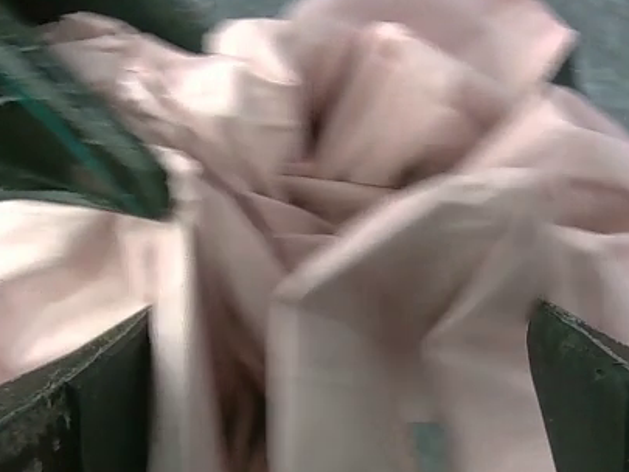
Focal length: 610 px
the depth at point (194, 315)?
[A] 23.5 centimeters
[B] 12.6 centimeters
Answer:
[B]
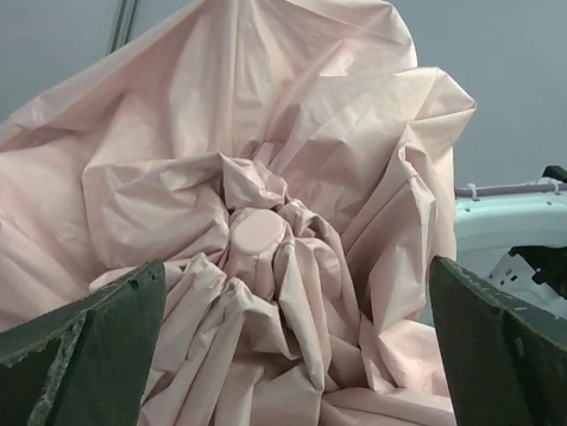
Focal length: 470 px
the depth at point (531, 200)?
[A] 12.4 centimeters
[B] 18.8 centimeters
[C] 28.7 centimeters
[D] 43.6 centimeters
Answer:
[D]
